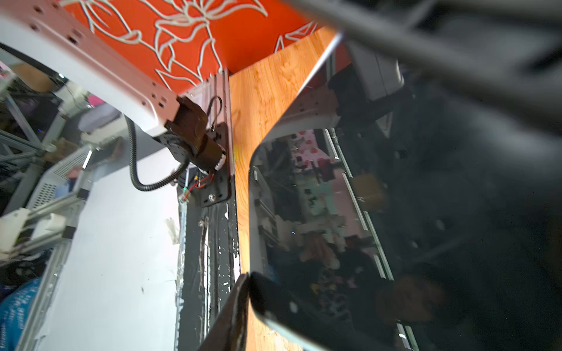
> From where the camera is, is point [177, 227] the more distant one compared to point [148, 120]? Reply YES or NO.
YES
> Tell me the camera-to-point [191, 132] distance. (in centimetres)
34.1 cm
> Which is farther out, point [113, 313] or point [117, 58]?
point [113, 313]
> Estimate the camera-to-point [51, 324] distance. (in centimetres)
42.7 cm
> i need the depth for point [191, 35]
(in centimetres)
52.4 cm
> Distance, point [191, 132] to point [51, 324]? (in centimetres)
51.6 cm
